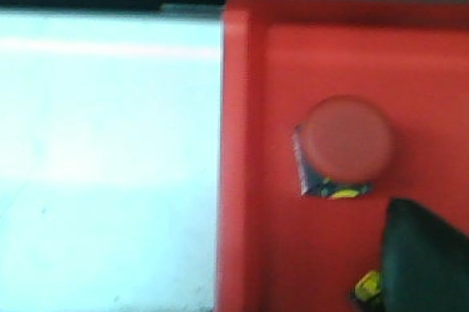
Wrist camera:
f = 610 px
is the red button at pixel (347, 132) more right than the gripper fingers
yes
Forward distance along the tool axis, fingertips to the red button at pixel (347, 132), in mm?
132
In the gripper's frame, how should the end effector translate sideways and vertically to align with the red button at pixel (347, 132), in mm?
67 right, 35 down
